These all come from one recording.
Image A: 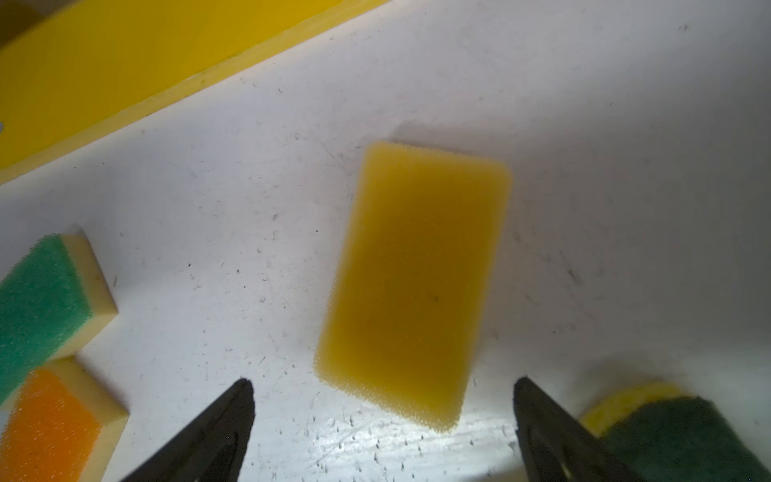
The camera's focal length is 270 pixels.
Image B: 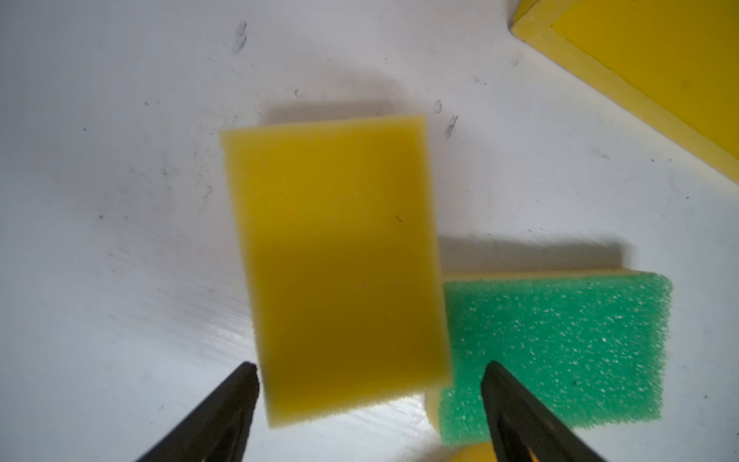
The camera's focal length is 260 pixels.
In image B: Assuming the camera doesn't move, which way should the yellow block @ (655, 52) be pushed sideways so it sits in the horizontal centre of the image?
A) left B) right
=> A)
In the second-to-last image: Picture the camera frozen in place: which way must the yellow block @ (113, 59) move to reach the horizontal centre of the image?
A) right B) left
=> A)
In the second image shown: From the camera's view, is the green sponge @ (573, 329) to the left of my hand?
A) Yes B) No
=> B)
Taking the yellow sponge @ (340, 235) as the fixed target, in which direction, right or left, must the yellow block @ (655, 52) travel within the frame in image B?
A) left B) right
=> A)
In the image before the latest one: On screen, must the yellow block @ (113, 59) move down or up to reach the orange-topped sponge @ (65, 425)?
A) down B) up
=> A)
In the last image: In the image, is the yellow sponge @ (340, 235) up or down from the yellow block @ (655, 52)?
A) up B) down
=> B)
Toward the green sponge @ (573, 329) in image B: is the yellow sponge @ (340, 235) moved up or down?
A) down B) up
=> A)
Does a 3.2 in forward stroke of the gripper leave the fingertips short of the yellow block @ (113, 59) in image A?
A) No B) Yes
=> B)
